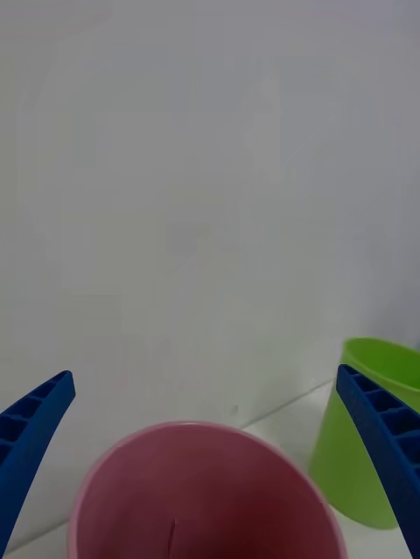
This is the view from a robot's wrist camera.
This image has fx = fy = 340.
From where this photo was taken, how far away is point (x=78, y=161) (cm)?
approx. 30.1 cm
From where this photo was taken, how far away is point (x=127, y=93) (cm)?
approx. 31.1 cm
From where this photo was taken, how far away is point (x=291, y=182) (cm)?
approx. 48.7 cm
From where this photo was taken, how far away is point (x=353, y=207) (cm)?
approx. 60.8 cm
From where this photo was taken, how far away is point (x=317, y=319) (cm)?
approx. 64.8 cm
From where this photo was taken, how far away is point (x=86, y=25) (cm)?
approx. 27.2 cm
